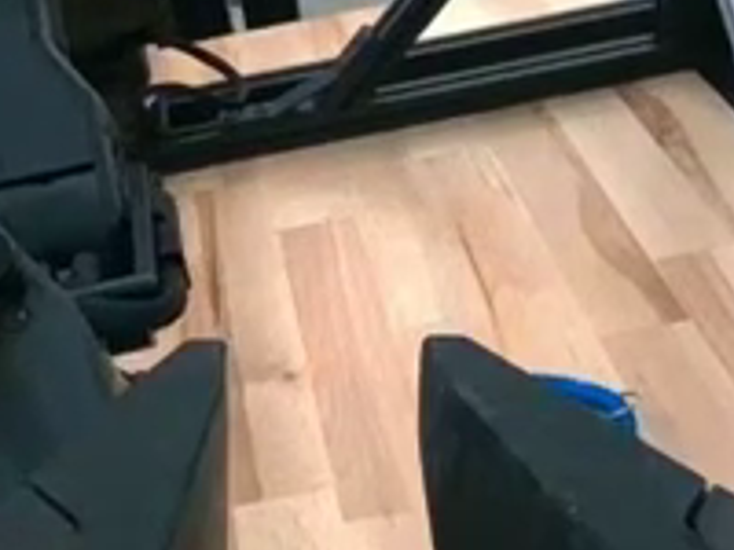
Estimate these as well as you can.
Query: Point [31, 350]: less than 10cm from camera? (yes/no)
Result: No.
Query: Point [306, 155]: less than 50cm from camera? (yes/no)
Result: No.
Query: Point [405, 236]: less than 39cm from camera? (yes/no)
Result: No.
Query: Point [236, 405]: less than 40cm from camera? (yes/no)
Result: No.
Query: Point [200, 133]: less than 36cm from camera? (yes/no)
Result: No.
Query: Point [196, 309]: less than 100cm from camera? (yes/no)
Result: Yes.
